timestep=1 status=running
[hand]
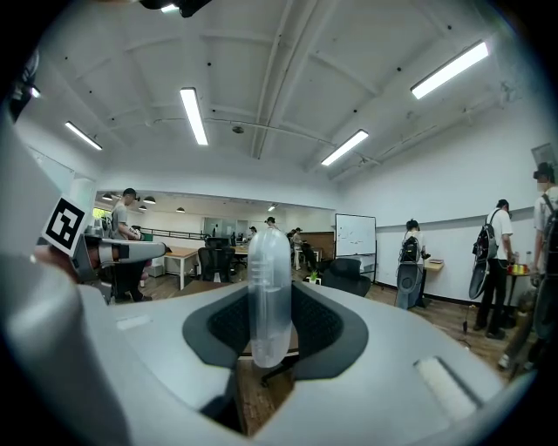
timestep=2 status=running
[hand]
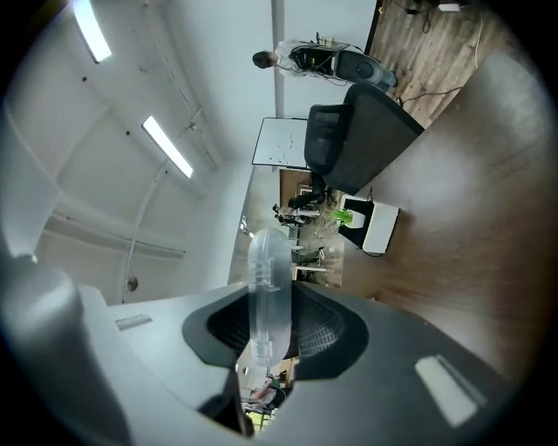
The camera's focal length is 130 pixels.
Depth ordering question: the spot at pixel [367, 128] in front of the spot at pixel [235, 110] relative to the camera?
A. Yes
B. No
A
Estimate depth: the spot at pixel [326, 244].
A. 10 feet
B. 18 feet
A
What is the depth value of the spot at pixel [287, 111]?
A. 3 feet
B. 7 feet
B
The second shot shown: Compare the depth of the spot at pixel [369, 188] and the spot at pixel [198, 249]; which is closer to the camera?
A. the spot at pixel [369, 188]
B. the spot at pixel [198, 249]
A
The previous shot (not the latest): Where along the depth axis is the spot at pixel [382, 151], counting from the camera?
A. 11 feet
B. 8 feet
B
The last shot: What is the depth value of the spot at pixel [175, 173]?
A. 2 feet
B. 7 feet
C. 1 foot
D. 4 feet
B
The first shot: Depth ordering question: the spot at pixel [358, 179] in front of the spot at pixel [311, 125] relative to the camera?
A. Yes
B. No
B
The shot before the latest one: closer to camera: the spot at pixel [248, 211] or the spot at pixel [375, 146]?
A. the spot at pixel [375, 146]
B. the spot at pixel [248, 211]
A
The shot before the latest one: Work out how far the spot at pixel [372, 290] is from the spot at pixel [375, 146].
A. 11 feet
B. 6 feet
A
